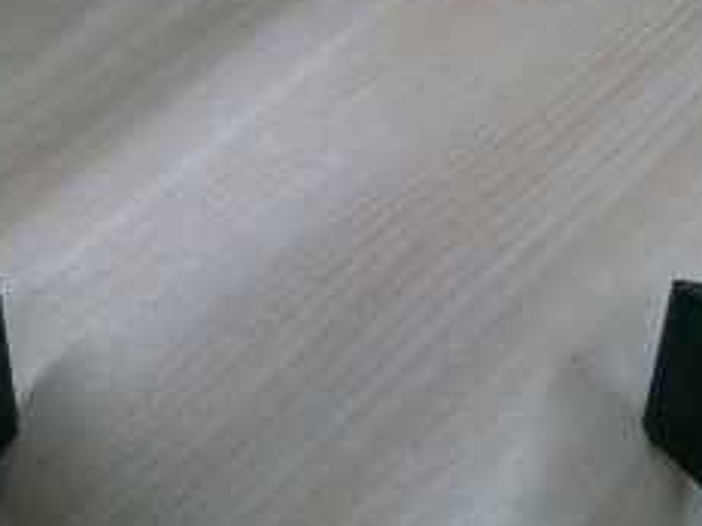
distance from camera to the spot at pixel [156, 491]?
Approximately 14 cm

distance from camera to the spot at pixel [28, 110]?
Approximately 19 cm

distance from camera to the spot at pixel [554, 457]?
Approximately 15 cm

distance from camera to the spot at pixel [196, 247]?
Approximately 17 cm

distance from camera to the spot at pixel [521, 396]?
Approximately 16 cm

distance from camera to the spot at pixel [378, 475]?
Approximately 15 cm

